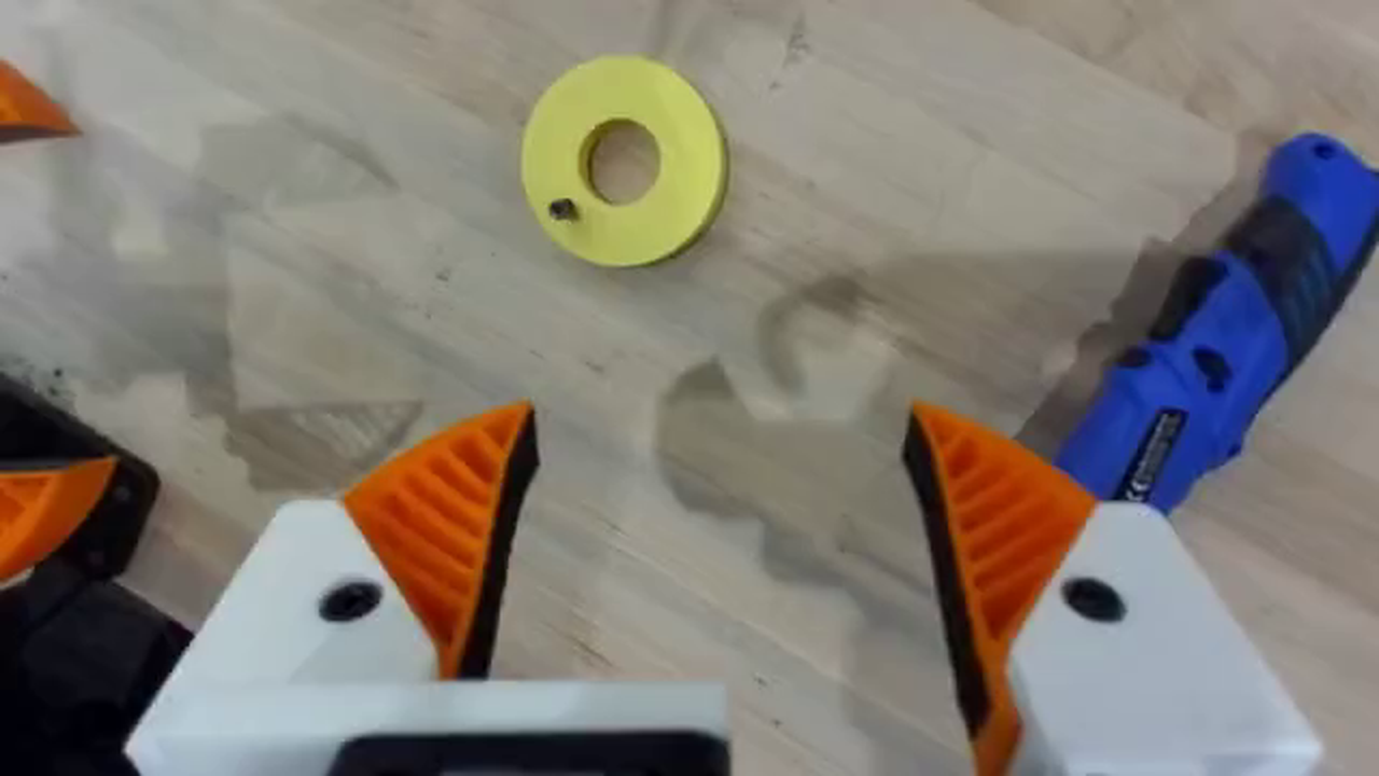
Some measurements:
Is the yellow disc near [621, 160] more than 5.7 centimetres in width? yes
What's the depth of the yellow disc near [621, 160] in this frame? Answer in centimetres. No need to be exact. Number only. 35
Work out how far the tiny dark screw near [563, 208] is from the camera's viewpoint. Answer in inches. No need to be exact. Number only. 13
